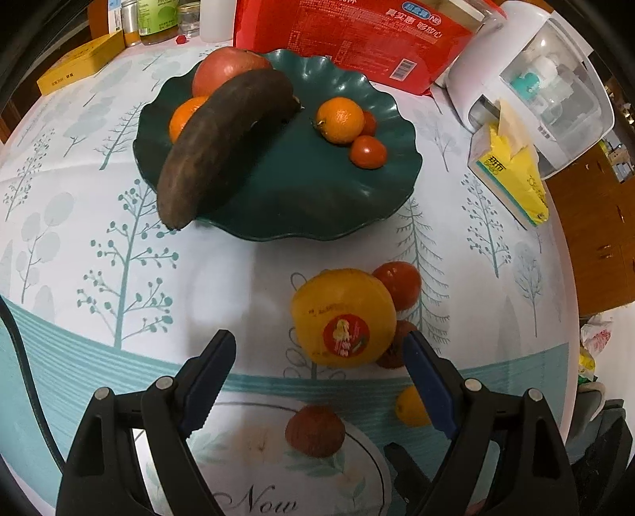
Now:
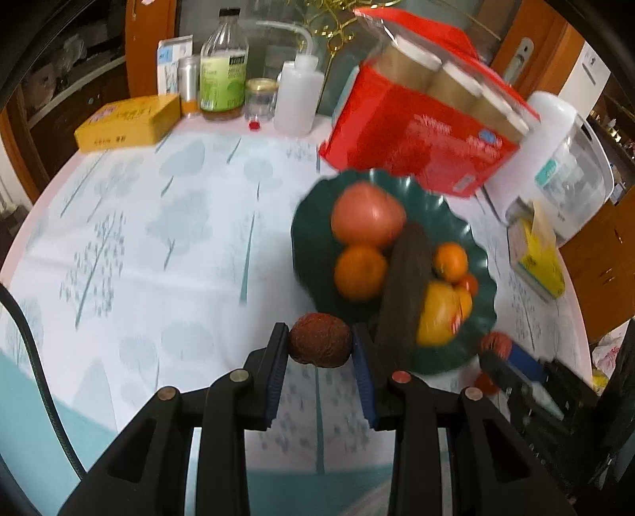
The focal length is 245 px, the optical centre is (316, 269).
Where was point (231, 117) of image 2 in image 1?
[166, 38]
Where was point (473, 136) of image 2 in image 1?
[395, 9]
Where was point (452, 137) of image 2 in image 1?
[364, 9]
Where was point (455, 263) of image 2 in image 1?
[339, 117]
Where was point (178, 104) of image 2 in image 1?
[122, 37]
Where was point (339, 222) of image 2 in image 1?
[195, 85]
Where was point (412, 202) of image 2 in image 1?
[320, 78]
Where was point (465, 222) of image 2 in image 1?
[389, 97]
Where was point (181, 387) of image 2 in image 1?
[46, 248]
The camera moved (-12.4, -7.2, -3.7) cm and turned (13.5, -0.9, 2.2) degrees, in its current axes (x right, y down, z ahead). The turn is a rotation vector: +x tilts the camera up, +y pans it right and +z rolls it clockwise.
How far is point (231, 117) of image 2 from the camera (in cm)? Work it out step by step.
In image 1: (166, 38)
Lens distortion: too large to triangulate
Depth ≈ 32.5 cm
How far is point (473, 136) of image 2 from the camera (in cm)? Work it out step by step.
In image 1: (395, 9)
Lens distortion: too large to triangulate
Depth ≈ 22.8 cm
